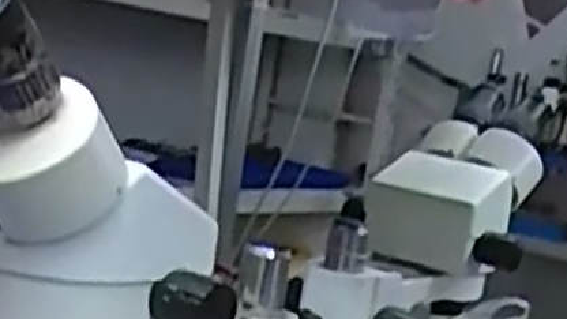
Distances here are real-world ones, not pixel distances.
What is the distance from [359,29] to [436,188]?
24.8cm

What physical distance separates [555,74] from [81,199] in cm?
199.4

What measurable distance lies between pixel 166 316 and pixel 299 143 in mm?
1949

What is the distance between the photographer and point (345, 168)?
8.539 ft

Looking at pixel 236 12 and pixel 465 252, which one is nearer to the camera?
pixel 465 252

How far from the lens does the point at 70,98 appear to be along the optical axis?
1.611ft

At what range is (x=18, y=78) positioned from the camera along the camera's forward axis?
46.7 cm

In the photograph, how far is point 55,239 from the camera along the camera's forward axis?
49.1cm

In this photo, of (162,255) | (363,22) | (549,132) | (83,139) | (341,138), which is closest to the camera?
(83,139)

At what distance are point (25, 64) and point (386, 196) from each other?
504mm

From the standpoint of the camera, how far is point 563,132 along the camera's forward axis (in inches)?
91.07

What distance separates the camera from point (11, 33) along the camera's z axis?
0.454 meters

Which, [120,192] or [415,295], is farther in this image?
[415,295]

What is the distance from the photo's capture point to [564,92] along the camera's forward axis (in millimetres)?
2339

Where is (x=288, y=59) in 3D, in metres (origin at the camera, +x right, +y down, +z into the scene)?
(0.012, -0.244, 2.511)

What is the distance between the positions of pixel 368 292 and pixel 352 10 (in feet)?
1.213

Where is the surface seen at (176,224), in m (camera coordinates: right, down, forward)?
(-0.054, 0.033, 0.523)

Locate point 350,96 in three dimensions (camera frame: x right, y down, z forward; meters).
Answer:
(0.163, -0.152, 2.465)

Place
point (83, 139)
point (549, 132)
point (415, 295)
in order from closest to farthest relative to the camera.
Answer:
point (83, 139)
point (415, 295)
point (549, 132)

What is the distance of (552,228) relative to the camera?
242.2 centimetres

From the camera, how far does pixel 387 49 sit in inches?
93.83

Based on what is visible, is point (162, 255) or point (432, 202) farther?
point (432, 202)

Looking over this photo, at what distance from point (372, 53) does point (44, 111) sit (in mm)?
1932
